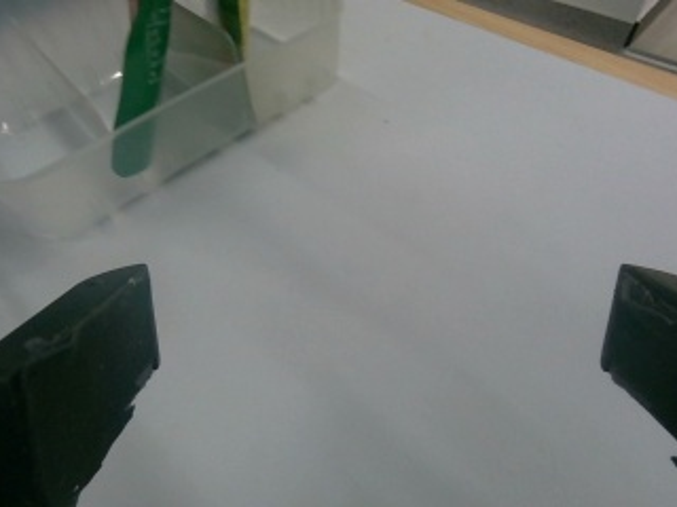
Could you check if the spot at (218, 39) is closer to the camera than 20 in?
yep
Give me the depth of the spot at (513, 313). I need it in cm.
20.5 cm or so.
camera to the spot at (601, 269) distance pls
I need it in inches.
That's 8.5 in.
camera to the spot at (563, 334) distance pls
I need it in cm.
I'd estimate 19.7 cm.
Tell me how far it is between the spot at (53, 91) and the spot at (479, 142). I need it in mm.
Around 287 mm, point to point.
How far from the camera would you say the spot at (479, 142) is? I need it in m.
The camera is 0.273 m from the spot at (479, 142).
